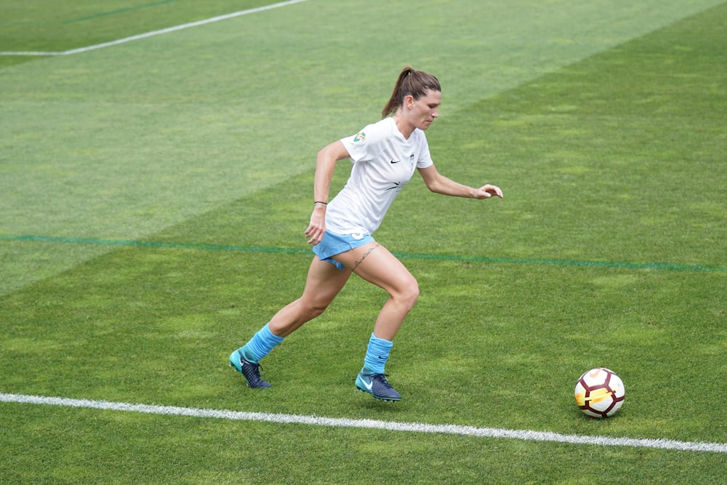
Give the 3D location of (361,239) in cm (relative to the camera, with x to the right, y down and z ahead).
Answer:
(-1, -2, 1311)

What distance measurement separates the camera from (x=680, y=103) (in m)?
31.1

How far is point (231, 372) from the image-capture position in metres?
14.6

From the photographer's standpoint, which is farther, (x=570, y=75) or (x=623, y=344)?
(x=570, y=75)

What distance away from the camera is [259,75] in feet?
125

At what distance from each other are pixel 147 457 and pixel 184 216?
10396mm

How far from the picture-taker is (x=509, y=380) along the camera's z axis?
1402 cm

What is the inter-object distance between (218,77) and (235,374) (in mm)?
23762

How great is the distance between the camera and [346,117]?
3108 centimetres

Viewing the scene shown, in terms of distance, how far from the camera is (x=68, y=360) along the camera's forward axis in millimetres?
15117

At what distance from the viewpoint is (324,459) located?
471 inches

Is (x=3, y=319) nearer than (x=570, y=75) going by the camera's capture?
Yes

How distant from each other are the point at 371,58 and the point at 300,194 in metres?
16.8

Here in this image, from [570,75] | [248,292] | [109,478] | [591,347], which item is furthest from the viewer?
[570,75]

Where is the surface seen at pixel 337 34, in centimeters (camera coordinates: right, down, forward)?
(-55, -441, 4634)

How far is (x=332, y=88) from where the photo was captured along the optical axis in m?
35.4

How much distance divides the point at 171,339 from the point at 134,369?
1.09 metres

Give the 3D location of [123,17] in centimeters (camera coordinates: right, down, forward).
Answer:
(-613, -575, 5578)

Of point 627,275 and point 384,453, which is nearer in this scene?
point 384,453

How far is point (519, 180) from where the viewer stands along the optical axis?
2416cm

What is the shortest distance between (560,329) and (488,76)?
20873 millimetres

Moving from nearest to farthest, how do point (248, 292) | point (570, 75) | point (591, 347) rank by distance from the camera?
point (591, 347), point (248, 292), point (570, 75)

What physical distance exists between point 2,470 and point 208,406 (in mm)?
1905
